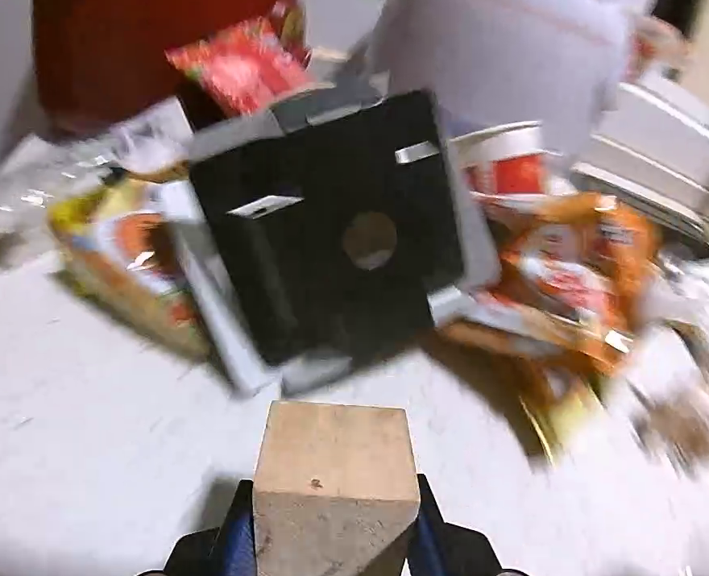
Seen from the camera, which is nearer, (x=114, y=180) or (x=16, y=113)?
(x=114, y=180)

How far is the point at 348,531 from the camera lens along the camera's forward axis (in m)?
0.095

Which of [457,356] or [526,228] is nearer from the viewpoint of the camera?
[526,228]

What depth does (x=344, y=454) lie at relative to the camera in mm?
106

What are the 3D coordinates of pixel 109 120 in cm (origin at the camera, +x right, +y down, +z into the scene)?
(-16.2, -12.1, 29.7)

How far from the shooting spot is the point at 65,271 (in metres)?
0.222

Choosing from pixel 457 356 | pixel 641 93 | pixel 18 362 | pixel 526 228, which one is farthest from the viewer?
pixel 641 93

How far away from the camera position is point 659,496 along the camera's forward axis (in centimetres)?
20.9

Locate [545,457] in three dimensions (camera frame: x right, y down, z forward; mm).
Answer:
(90, 76, 210)

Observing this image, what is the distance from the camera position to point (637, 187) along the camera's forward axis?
617mm

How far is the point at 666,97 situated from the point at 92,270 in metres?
0.851

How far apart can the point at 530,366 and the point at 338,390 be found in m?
0.090

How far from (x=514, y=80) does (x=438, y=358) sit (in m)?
0.212

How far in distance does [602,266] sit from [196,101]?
255 mm

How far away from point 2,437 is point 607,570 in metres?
0.259

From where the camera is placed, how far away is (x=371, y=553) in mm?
97

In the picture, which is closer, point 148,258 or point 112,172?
point 148,258

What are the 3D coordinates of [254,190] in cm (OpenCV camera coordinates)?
(-2.9, -2.9, 14.2)

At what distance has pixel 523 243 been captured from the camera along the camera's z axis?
0.212 metres

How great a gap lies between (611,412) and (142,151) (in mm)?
288

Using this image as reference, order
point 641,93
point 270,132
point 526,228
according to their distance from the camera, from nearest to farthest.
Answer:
point 270,132 < point 526,228 < point 641,93

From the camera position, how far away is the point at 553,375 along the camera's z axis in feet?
0.704

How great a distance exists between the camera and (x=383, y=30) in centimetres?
36.9
